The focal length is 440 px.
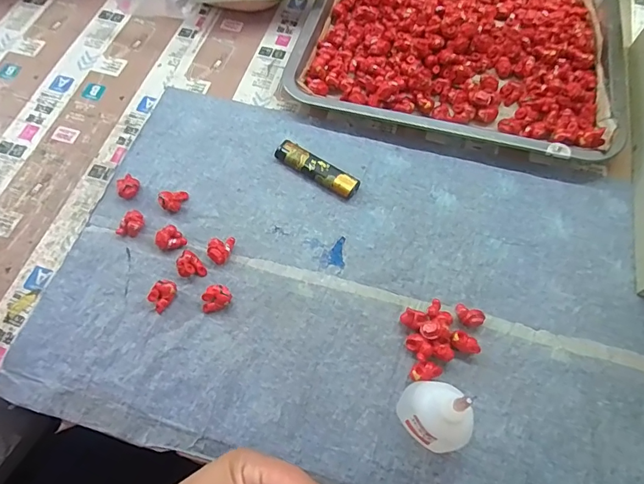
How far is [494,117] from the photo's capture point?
1.332ft

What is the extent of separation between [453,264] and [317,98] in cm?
19.5

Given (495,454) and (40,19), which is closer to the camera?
(495,454)

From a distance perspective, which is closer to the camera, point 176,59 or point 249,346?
point 249,346

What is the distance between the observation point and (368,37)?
1.459ft

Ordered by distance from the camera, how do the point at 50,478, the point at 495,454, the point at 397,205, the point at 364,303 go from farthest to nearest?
the point at 50,478 → the point at 397,205 → the point at 364,303 → the point at 495,454

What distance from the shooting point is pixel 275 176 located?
1.278 ft

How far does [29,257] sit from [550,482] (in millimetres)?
417

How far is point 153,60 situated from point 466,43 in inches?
12.60

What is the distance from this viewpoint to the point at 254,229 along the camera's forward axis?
0.37 meters

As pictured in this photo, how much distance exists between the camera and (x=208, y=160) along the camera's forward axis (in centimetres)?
39.8

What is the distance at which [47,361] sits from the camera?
31.6 centimetres

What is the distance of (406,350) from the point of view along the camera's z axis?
32.0cm

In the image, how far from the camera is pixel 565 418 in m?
0.30

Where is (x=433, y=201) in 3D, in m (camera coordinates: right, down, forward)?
(0.096, -0.035, 0.378)

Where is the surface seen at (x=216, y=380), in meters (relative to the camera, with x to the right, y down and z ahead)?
(-0.075, 0.099, 0.311)

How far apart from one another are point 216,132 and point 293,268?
158mm

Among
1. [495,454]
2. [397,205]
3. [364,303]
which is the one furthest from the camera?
[397,205]

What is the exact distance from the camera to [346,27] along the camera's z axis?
0.46 meters

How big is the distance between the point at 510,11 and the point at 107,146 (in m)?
0.44

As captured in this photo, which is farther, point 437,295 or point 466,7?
point 466,7

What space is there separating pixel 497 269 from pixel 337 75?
23.4cm

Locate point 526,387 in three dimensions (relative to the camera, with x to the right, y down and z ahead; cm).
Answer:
(14.5, 10.3, 30.9)
